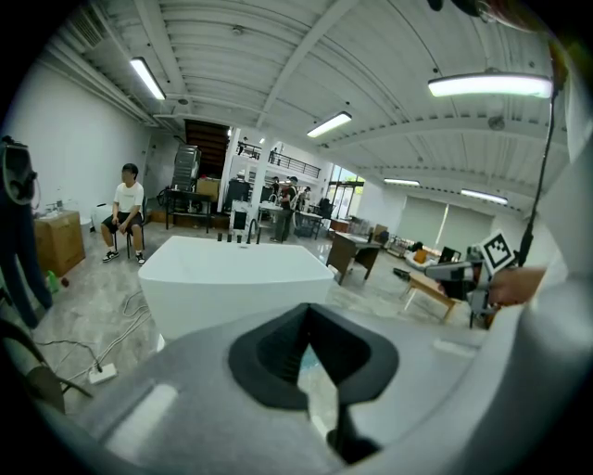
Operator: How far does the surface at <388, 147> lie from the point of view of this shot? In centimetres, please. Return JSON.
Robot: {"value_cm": 265.9}
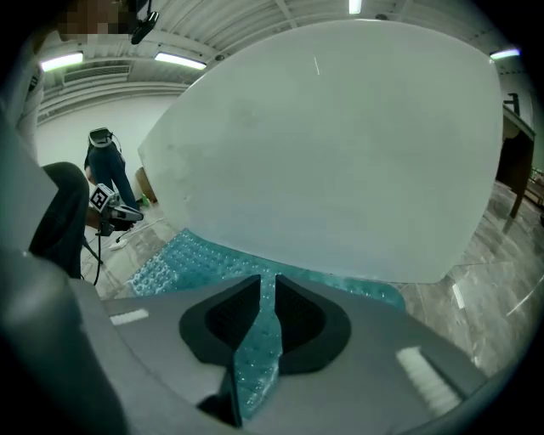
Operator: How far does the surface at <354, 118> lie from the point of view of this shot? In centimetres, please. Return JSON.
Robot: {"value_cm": 15.3}
